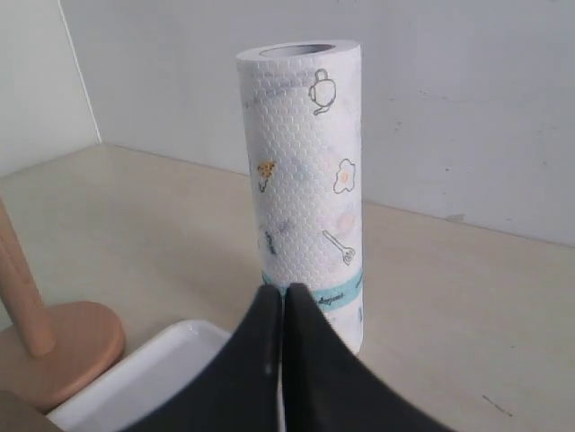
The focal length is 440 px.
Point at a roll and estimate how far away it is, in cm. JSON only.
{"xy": [300, 89], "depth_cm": 26.0}
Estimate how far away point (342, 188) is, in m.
0.296
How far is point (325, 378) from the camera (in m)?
0.074
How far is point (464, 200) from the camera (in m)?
0.509
